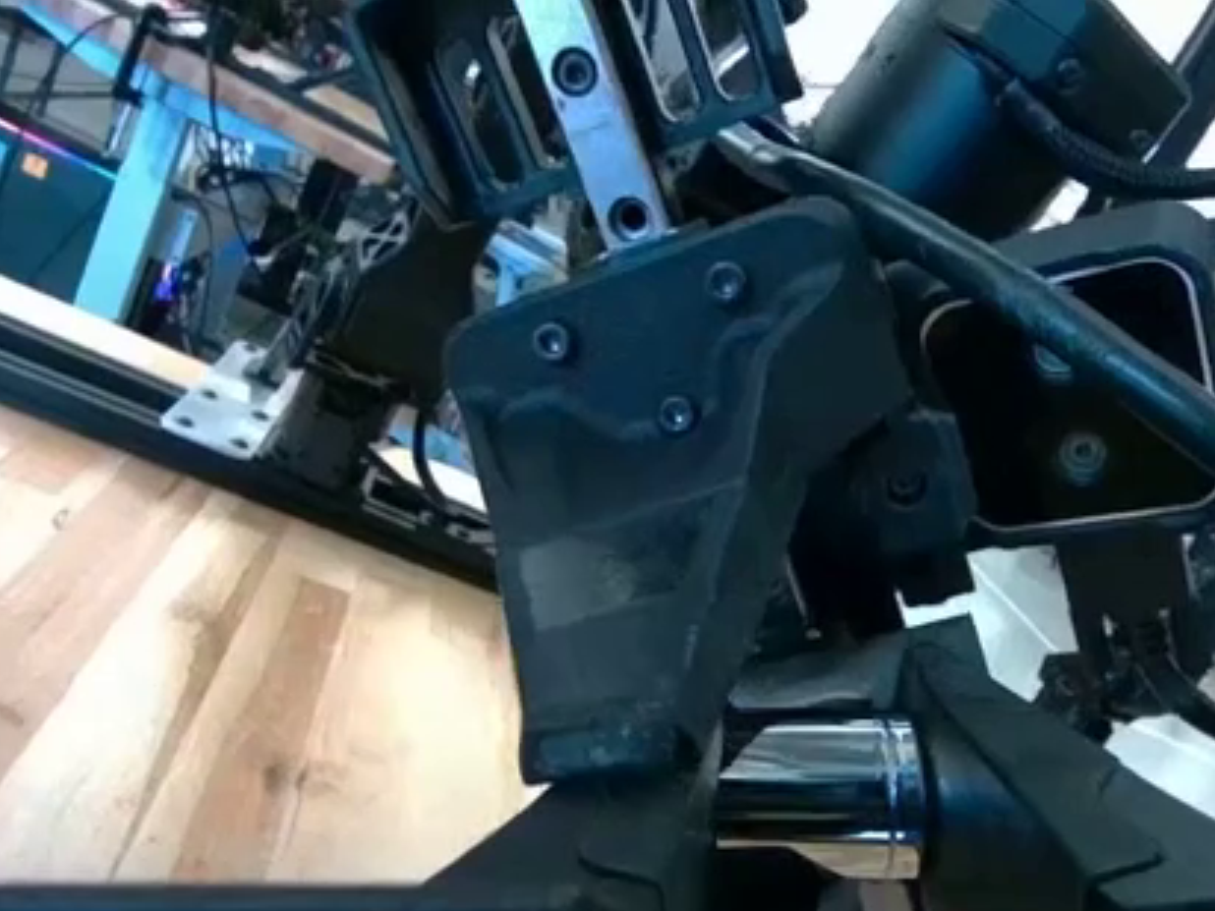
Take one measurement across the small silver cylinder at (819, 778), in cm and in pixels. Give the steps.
True size ≈ 1.4 cm
Edge pixels: (819, 723), (819, 865)
Size in the image = 865 - 723 = 142 px
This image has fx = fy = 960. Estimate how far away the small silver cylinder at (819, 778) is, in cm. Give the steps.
Depth = focal length × true size / size in the image = 960 × 1.4 / 142 = 9.5 cm
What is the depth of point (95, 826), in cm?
31.3
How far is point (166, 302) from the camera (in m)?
2.185
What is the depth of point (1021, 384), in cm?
16.1
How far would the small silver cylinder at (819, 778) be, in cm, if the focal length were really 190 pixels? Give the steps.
Depth = focal length × true size / size in the image = 190 × 1.4 / 142 = 1.9 cm
